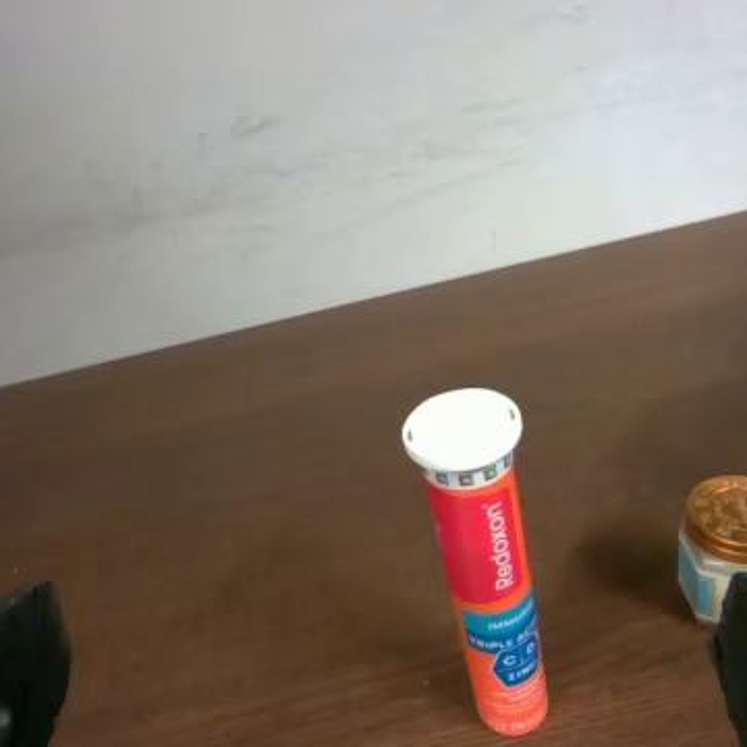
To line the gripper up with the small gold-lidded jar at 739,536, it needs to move 122 mm to the right.
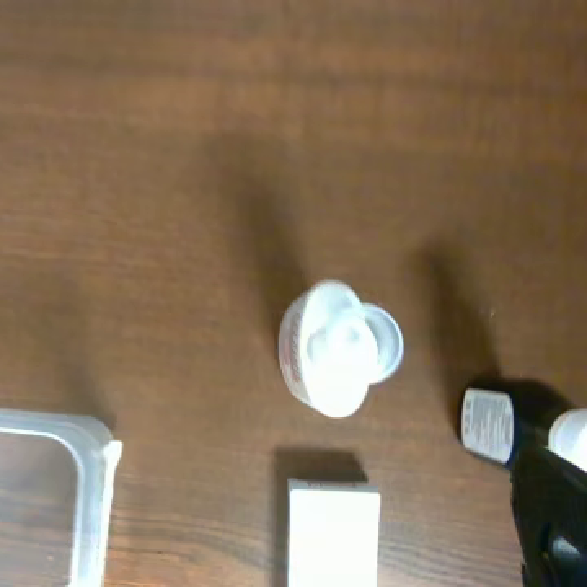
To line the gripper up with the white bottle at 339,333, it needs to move 52 mm to the right.
